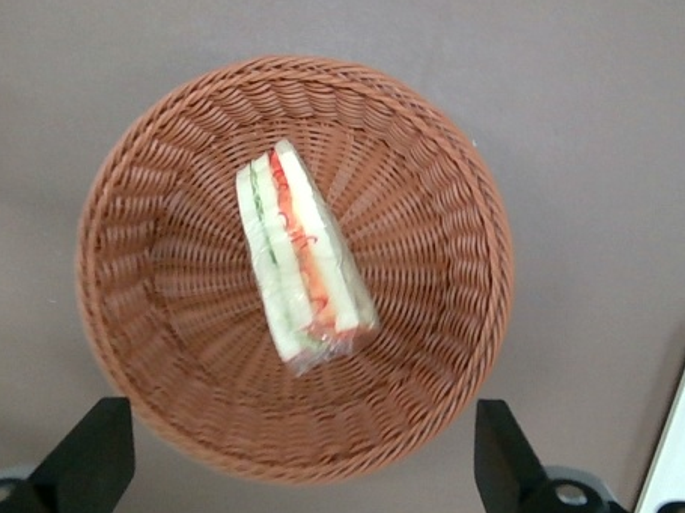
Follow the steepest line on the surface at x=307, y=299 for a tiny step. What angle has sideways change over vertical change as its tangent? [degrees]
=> About 51 degrees.
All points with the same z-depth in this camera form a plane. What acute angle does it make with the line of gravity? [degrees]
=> About 80 degrees.
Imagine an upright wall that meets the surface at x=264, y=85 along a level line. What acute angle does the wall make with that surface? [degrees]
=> About 27 degrees.
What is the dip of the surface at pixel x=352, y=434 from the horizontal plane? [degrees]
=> About 59 degrees.
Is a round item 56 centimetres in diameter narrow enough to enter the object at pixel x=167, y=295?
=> No.
